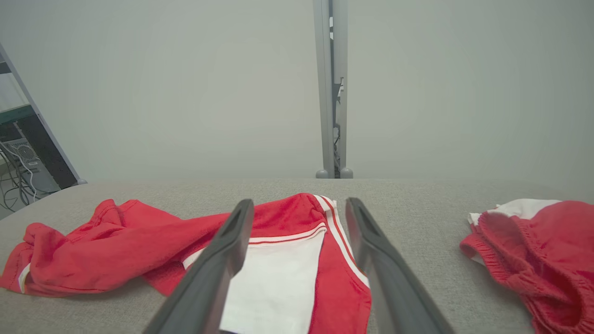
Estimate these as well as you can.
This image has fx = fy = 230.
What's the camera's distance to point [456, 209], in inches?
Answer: 12.0 in
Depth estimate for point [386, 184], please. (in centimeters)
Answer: 38.7 cm
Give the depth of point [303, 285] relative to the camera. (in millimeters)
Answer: 184 mm
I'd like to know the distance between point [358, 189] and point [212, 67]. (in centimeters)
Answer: 52.9 cm
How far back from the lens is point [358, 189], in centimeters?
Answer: 38.3 cm
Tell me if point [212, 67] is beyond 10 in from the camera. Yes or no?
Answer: yes
